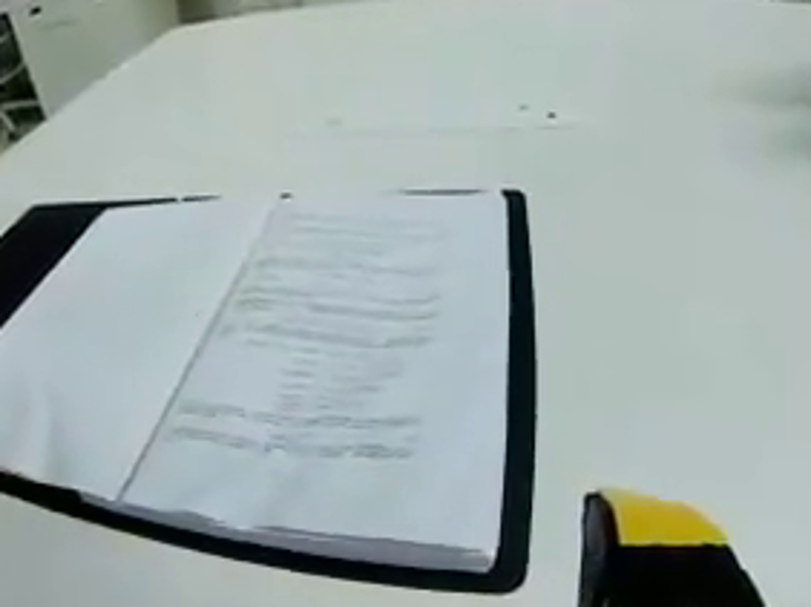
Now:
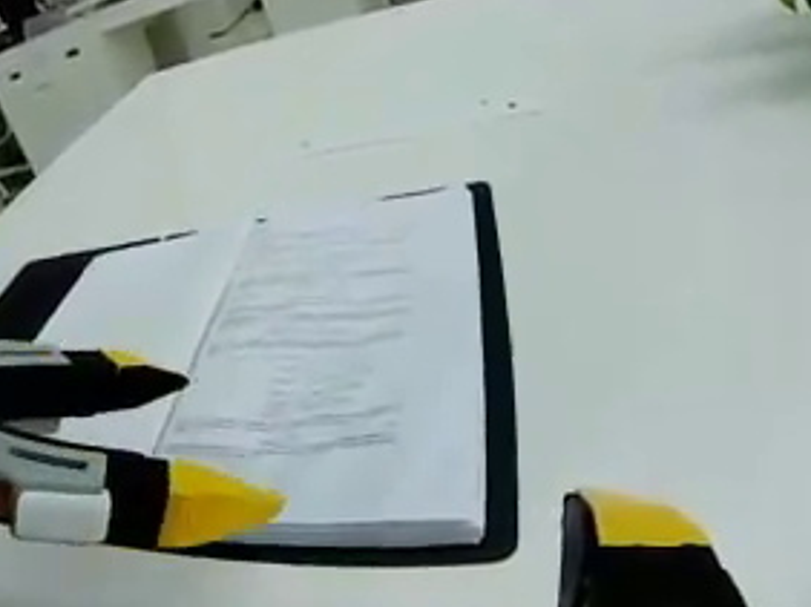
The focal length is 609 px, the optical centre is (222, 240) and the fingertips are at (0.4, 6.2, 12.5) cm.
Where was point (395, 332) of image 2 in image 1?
[418, 338]
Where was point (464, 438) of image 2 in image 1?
[482, 462]
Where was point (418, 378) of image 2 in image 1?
[439, 391]
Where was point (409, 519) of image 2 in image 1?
[421, 540]
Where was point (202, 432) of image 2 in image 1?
[209, 418]
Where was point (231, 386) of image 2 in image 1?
[242, 373]
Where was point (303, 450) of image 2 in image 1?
[314, 451]
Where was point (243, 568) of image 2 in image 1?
[246, 569]
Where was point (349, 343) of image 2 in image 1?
[369, 344]
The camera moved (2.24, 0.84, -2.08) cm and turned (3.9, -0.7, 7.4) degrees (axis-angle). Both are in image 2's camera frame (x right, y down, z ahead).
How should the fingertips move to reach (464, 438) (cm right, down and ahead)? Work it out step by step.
In image 1: (482, 462)
Lens distortion: too large to triangulate
Depth ≈ 26.3 cm
Right of the camera ≈ 11.5 cm
Down from the camera ≈ 9.4 cm
Offset = (right, down, depth) - fingertips = (11.5, 9.4, 26.3) - (0.4, 6.2, 12.5) = (11.1, 3.2, 13.8) cm
Would the fingertips close on that exact spot? no
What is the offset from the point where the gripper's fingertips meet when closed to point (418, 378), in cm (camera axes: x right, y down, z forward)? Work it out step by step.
In image 1: (439, 391)
Lens distortion: too large to triangulate
Depth ≈ 30.8 cm
Right of the camera ≈ 10.5 cm
Down from the camera ≈ 7.3 cm
Offset = (right, down, depth) - fingertips = (10.5, 7.3, 30.8) - (0.4, 6.2, 12.5) = (10.1, 1.1, 18.3) cm
Would the fingertips close on that exact spot? no
